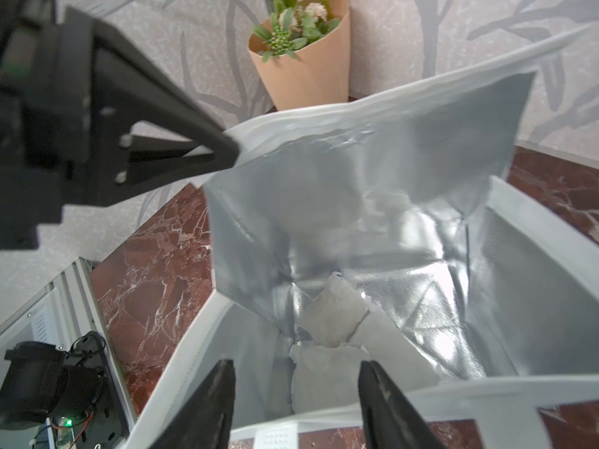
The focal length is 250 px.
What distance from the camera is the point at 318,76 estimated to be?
466 mm

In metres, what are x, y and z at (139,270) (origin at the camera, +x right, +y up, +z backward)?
(-0.331, -0.089, -0.518)

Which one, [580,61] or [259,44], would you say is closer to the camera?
[580,61]

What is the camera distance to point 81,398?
1.208ft

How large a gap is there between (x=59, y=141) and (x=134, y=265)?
0.539 meters

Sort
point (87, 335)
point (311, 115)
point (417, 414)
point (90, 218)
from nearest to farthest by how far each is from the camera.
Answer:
1. point (417, 414)
2. point (311, 115)
3. point (87, 335)
4. point (90, 218)

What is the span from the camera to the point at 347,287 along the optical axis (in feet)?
1.149

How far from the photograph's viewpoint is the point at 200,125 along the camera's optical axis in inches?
5.18

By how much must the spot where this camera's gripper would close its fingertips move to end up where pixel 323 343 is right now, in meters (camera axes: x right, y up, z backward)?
(0.031, -0.092, -0.231)

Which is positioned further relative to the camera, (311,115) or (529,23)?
(529,23)

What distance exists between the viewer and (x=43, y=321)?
1.688ft

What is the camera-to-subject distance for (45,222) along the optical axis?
0.309ft

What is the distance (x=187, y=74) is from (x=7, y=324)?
2.123ft

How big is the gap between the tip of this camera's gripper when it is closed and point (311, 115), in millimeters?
126

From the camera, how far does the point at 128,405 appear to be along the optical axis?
381 millimetres

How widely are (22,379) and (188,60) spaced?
0.594 metres

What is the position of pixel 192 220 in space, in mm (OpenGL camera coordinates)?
(-235, 7, -552)

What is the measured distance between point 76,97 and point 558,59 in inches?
21.61

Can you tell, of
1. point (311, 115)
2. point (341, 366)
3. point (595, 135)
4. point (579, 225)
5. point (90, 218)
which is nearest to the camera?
point (311, 115)

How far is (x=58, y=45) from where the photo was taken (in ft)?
0.289

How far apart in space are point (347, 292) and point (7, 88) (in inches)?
13.31

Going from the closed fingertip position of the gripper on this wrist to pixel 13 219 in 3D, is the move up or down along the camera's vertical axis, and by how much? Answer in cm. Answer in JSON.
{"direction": "up", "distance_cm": 5.3}

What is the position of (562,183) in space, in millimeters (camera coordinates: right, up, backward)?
(389, 56, -379)

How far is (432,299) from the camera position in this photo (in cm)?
33.9

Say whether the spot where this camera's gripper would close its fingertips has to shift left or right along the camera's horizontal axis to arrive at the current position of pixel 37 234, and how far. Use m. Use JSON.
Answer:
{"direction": "left", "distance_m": 0.101}

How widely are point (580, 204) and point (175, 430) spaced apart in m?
0.523

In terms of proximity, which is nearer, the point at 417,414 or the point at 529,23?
the point at 417,414
